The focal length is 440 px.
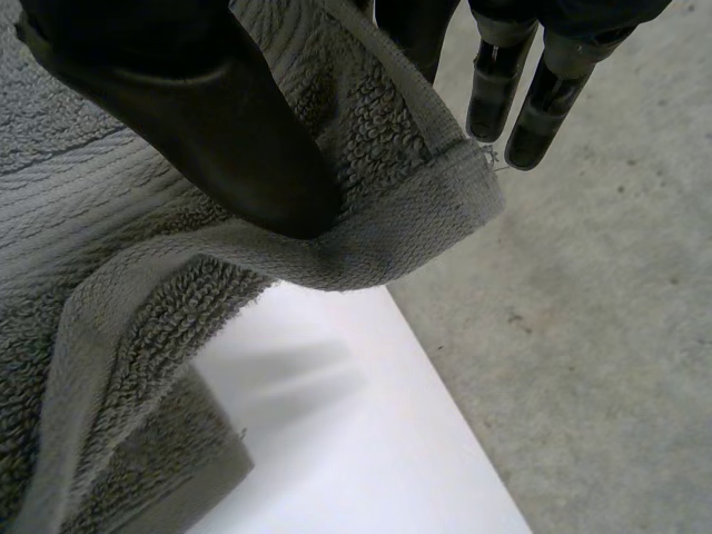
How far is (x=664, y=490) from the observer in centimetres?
40.5

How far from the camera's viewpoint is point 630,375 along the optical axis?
421mm

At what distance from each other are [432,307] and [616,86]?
29.7cm

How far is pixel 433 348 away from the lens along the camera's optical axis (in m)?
0.51

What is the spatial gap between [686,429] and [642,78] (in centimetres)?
33.7

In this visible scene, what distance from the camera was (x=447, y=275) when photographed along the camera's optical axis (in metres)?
0.50

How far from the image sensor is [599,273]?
43.7 cm

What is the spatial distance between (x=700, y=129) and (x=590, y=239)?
0.447ft

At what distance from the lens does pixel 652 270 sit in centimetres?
41.7

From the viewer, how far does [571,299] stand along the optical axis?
1.465 ft

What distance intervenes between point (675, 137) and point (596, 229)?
0.357 feet

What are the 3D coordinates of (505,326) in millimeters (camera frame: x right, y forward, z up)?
(166, 474, -68)

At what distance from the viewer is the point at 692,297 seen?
0.40 m

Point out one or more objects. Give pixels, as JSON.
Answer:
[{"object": "towel", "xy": [389, 179]}]

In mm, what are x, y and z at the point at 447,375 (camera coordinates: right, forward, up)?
(108, 498, -127)
